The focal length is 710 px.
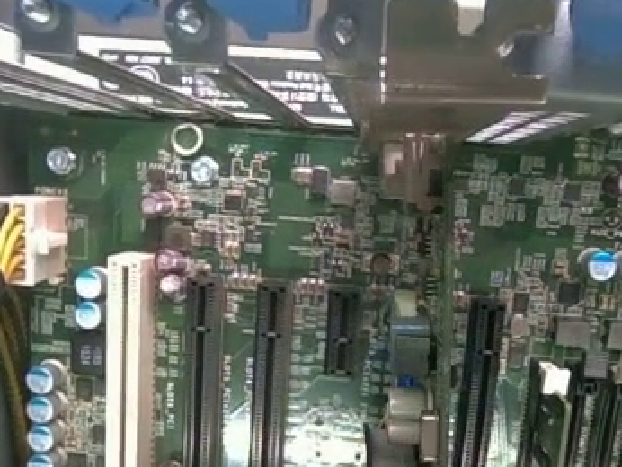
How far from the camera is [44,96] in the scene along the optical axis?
16.5cm

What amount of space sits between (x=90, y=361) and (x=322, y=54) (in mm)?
147

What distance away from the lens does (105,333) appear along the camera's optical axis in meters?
0.213

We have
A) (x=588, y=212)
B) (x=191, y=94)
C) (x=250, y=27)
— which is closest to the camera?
(x=250, y=27)

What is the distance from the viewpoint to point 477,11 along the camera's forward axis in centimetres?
9.4

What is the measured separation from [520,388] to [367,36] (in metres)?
0.140

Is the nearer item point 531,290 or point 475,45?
point 475,45

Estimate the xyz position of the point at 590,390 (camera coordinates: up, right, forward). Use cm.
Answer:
(-4.4, 7.8, 19.0)

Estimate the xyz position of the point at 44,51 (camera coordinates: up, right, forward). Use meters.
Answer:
(0.024, -0.036, 0.101)

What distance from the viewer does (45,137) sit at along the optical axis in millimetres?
214

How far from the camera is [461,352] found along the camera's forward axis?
0.203m

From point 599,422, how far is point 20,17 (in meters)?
0.180

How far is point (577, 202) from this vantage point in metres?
0.199

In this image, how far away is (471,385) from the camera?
0.662 ft

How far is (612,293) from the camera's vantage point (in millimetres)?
199

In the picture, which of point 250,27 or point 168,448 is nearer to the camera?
point 250,27

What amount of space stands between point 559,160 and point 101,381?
5.91 inches

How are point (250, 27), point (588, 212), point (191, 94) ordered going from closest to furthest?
point (250, 27) < point (191, 94) < point (588, 212)

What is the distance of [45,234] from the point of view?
0.200 m

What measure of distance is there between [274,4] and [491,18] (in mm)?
28

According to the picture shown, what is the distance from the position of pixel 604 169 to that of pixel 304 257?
3.52 inches

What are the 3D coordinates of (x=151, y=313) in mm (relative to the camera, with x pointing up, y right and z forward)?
(-24, -46, 210)

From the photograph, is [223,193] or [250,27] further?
[223,193]
